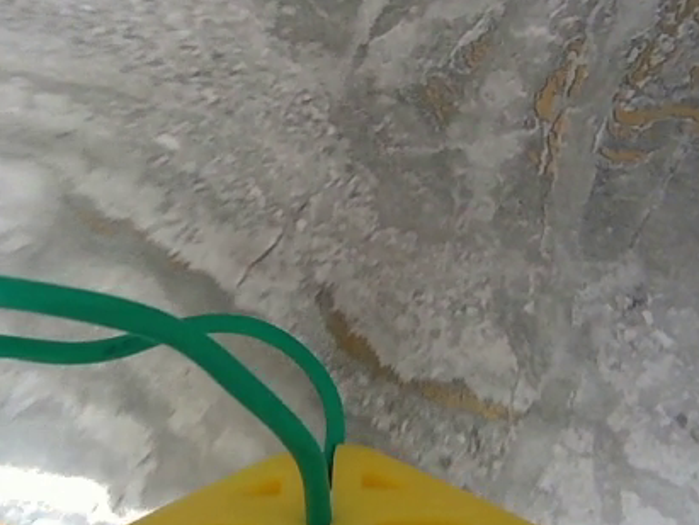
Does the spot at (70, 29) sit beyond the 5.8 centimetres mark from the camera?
Yes.
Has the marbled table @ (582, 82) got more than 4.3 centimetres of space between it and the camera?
Yes.
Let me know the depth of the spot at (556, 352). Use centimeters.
11.1 centimetres.
